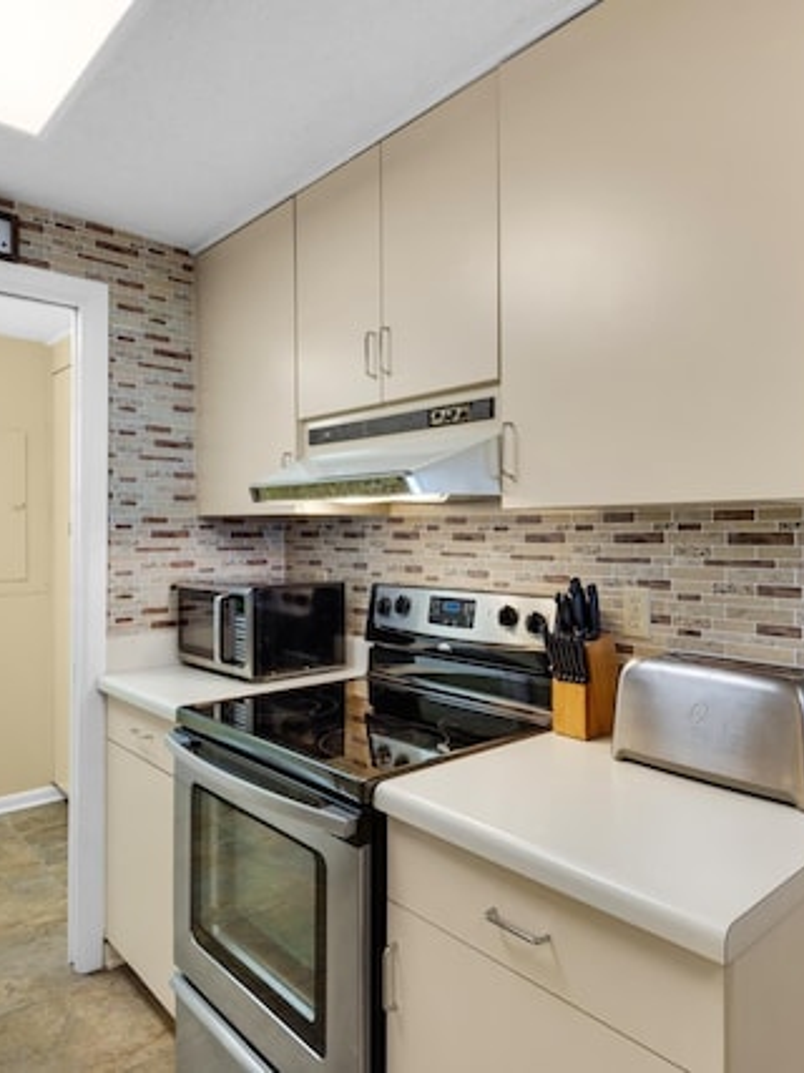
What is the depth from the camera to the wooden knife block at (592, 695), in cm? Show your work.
Opposite edges: (603, 634), (592, 741)
Physical span across the view: about 22.6 cm
Span in the image = sqrt((603 - 592)^2 + (741 - 634)^2) = 108 px
Focal length: about 760 px
Depth = focal length * physical span / span in the image = 760 * 22.6 / 108 = 159.0 cm
